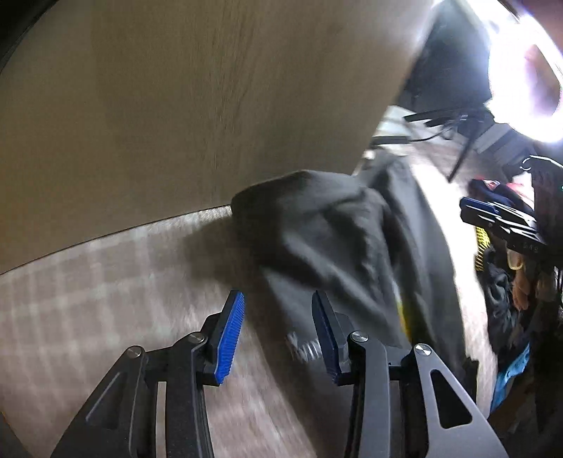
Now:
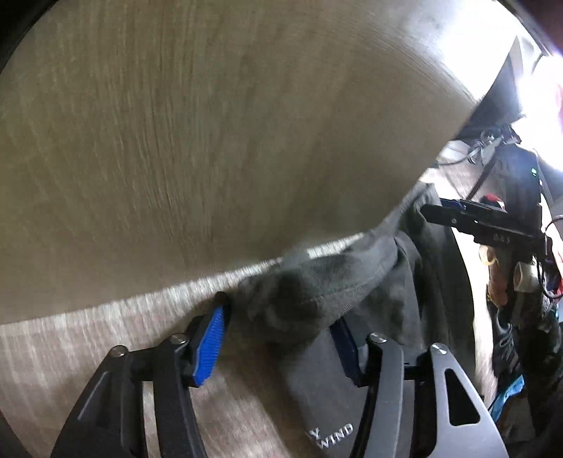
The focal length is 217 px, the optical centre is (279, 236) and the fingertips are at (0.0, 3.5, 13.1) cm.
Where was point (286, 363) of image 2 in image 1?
[269, 271]
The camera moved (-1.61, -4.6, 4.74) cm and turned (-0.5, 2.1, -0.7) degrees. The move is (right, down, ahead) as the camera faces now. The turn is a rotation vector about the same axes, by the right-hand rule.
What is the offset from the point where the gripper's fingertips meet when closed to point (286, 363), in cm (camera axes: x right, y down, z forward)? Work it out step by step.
In image 1: (269, 271)
Lens distortion: too large to triangulate
Depth by eye ≈ 12.6 cm
Right of the camera ≈ 0.5 cm
Down from the camera ≈ 8.4 cm
Offset = (right, down, depth) - fingertips = (0.5, 8.4, 12.6) - (0.0, 3.5, 13.1) = (0.5, 4.9, -0.5) cm
Is that point where the fingertips would close? no
